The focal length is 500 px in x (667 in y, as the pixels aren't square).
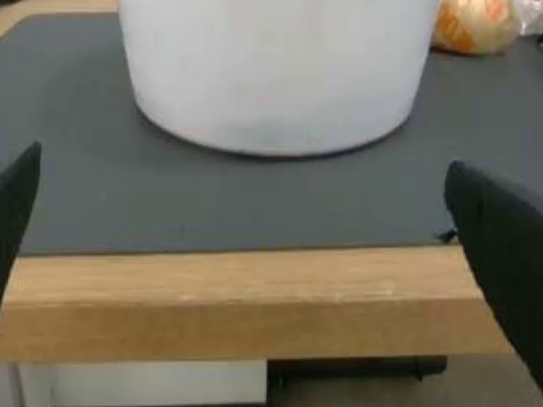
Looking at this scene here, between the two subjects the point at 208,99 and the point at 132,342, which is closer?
the point at 132,342

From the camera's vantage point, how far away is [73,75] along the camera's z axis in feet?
1.178

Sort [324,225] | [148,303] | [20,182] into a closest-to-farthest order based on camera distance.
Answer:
[20,182] < [148,303] < [324,225]

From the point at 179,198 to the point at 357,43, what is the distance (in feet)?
0.334

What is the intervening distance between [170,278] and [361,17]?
0.126 meters

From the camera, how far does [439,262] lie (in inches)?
8.39

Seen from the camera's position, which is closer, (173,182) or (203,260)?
(203,260)

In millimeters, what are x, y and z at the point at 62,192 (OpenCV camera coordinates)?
(-104, -4, 233)

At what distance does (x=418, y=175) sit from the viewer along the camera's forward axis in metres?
0.267

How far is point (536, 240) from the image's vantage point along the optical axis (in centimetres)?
9.8

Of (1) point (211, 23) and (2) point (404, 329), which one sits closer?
(2) point (404, 329)

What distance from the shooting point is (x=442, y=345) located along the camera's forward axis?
206mm

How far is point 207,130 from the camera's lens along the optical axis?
0.859 feet

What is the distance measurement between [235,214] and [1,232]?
139mm

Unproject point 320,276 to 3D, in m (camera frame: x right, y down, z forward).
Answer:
(0.019, 0.022, 0.203)

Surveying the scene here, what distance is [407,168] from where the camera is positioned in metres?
0.270

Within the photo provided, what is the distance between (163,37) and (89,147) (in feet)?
0.219

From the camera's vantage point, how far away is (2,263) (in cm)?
9.7

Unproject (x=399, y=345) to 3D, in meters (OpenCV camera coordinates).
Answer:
(0.049, 0.042, 0.205)

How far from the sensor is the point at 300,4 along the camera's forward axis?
0.726ft

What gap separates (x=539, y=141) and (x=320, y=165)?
0.432 feet

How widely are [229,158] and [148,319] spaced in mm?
99

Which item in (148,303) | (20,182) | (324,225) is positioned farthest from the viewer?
(324,225)
